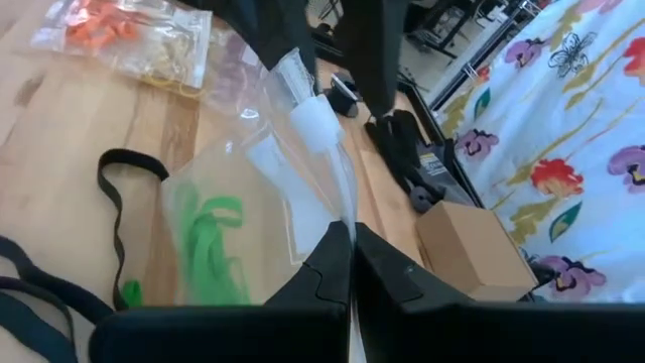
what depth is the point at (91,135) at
279mm from the camera.
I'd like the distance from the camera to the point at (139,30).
Roughly 378mm from the viewpoint.
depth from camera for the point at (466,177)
The depth is 537mm.
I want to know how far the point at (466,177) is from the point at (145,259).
Close to 478mm.
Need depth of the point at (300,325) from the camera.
35mm or so.
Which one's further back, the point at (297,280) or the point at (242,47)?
Looks like the point at (242,47).
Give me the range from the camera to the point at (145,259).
238mm.
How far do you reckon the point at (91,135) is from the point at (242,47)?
About 240mm.
